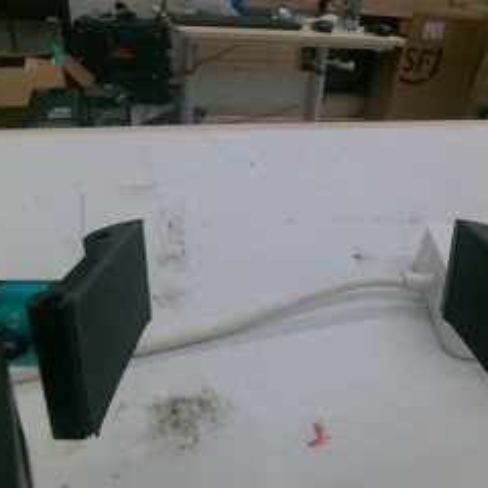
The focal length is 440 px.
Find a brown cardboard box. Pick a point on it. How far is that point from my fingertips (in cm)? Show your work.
Where the fingertips would meet: at (298, 251), depth: about 11.2 cm
Brown cardboard box: at (423, 78), depth: about 258.6 cm
Ahead = object depth - fingertip depth = 258.6 - 11.2 = 247.4 cm
Right of the fingertips: about 96.1 cm
Down from the fingertips: about -97.8 cm
Distance = sqrt(ahead^2 + right^2 + down^2) = sqrt(247.4^2 + 96.1^2 + (-97.8)^2) = 282.9 cm
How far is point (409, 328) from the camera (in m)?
0.237
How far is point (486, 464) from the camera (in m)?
0.174
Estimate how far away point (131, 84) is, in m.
2.643
